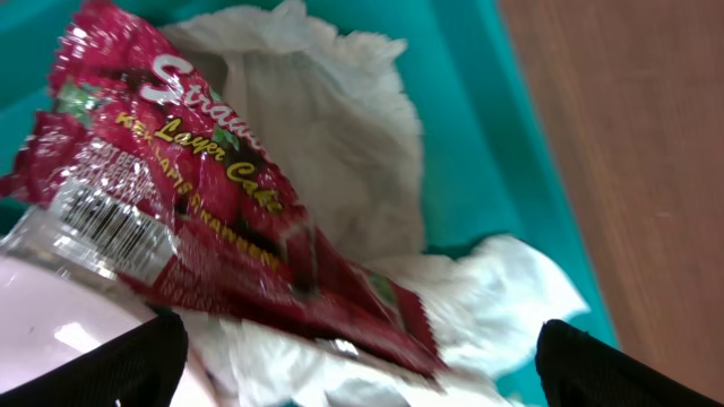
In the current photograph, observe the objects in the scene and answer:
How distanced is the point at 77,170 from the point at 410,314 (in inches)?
4.11

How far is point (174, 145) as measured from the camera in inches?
3.64

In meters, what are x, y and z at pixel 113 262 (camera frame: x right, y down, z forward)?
(-0.071, 0.017, 0.104)

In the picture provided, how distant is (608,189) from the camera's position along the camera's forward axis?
16.5cm

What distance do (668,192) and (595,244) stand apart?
0.140 ft

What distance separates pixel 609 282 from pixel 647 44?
10.9 centimetres

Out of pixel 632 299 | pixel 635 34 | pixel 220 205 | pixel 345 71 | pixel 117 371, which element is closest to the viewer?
pixel 117 371

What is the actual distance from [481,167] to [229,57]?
9.9 centimetres

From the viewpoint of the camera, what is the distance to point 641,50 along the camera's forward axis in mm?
150

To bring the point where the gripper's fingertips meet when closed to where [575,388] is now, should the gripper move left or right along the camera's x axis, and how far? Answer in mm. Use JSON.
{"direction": "right", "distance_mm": 48}

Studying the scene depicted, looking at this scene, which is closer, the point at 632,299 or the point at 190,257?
the point at 190,257

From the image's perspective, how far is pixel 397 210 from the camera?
13.7 centimetres

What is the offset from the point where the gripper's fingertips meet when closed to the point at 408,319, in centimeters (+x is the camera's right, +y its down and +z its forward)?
(1.5, 0.2, 2.0)

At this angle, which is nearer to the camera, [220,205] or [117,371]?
[117,371]

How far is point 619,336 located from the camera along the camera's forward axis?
192 mm

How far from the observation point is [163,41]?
84 mm

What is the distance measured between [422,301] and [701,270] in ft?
0.531

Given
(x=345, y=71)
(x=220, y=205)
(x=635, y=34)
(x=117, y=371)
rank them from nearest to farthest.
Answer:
(x=117, y=371)
(x=220, y=205)
(x=345, y=71)
(x=635, y=34)

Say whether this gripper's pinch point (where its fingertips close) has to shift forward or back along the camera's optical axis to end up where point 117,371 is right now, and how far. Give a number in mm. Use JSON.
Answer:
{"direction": "back", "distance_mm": 26}

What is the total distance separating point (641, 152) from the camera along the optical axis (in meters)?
0.163

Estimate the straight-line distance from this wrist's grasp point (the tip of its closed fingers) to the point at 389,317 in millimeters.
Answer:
12

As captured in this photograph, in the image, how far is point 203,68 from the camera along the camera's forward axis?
10.6 centimetres

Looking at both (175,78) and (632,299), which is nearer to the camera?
(175,78)

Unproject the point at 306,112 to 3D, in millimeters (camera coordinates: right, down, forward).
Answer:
(-19, -31, 123)

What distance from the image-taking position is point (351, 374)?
0.139 metres

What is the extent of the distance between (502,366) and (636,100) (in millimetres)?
129

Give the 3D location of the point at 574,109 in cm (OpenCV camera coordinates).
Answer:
(8.7, -4.0, 15.1)
